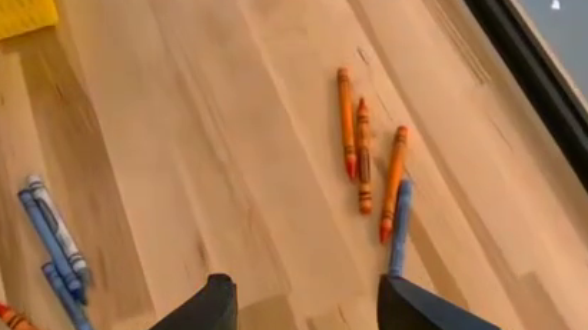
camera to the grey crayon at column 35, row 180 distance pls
Roughly 32.0cm.
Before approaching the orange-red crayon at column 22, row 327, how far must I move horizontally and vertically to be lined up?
Left 16.5cm; down 11.1cm.
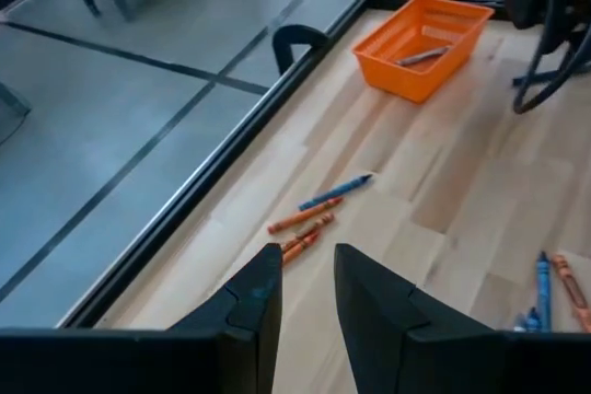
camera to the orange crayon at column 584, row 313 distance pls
Roughly 27.6cm.
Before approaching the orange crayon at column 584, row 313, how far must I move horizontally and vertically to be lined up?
Right 23.0cm; down 12.3cm.
